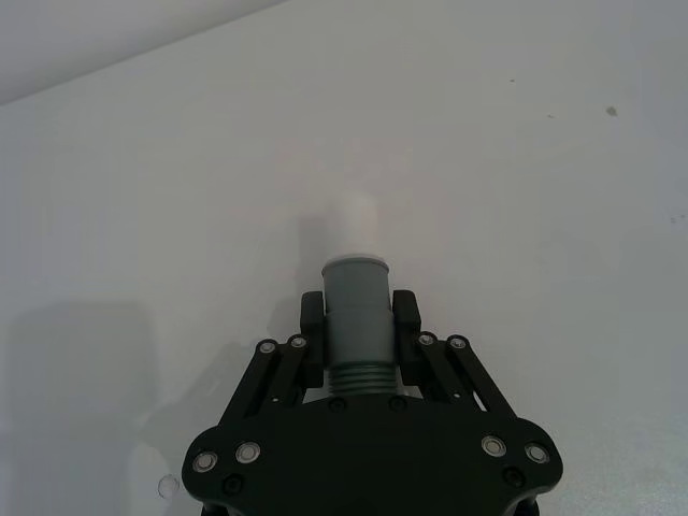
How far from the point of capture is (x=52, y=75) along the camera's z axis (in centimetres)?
24.7

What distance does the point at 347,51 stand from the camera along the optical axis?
237 mm

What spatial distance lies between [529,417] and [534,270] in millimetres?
64

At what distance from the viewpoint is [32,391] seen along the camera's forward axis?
16.0cm

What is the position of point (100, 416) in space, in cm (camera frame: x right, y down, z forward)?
(-9.2, 6.0, 16.0)

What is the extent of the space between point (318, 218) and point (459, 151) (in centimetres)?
8.1

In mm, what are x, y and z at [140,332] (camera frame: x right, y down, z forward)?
(-83, 30, 173)

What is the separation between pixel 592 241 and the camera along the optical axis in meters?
0.197

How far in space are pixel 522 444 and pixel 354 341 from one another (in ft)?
0.222

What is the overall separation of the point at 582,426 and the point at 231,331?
144 mm

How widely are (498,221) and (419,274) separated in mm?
48

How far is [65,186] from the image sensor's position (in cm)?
19.8

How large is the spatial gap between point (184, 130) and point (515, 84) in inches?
7.12

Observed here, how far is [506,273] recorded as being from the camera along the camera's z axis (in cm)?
18.8

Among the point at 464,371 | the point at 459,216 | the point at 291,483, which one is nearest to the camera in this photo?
the point at 291,483

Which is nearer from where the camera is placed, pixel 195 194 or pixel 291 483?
pixel 291 483

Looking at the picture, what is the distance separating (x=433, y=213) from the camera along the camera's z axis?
19.8 cm

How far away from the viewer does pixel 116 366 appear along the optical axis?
16.7 cm

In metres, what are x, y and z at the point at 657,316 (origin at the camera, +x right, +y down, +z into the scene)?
(0.138, 0.025, 0.184)

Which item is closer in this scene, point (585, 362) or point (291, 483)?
point (291, 483)

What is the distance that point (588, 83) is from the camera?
23.8 cm

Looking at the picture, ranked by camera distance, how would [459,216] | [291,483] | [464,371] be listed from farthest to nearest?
[459,216] → [464,371] → [291,483]

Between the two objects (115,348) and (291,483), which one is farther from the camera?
(115,348)
